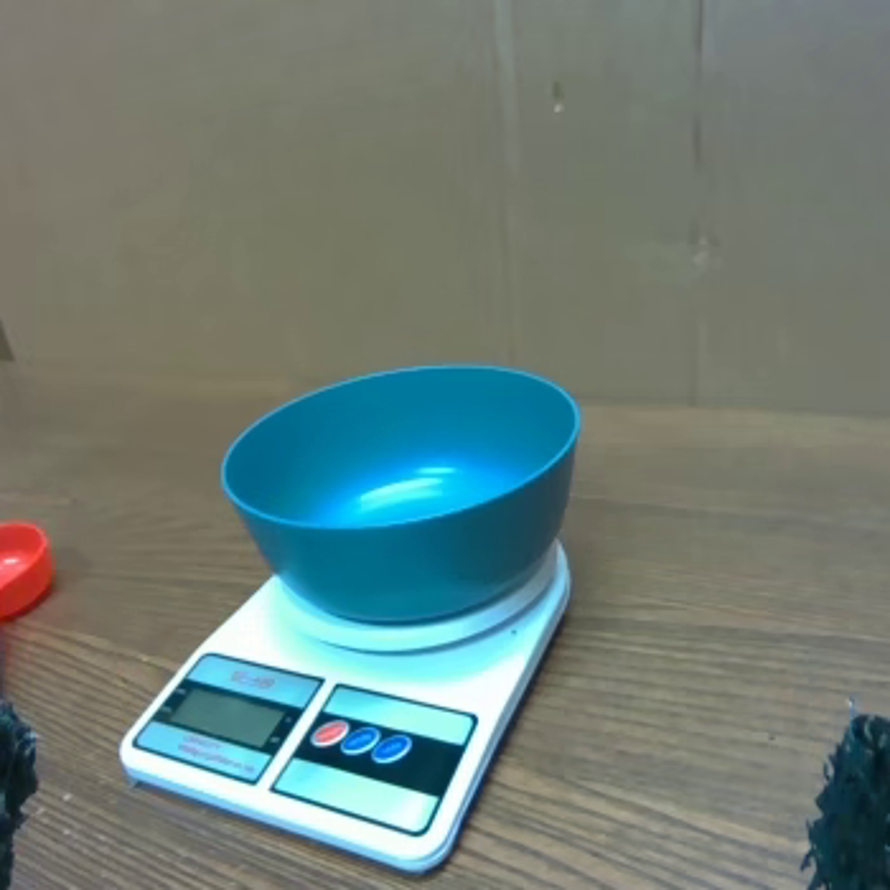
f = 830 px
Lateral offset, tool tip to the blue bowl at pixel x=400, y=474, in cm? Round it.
2 to the left
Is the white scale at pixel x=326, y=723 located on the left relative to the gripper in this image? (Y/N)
Y.
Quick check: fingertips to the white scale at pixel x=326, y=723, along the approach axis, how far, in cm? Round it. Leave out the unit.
19
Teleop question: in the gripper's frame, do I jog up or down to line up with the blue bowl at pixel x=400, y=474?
down
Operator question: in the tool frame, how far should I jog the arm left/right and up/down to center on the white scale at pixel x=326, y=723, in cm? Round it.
5 to the left; 17 down
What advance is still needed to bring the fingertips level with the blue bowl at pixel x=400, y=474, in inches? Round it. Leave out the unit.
14
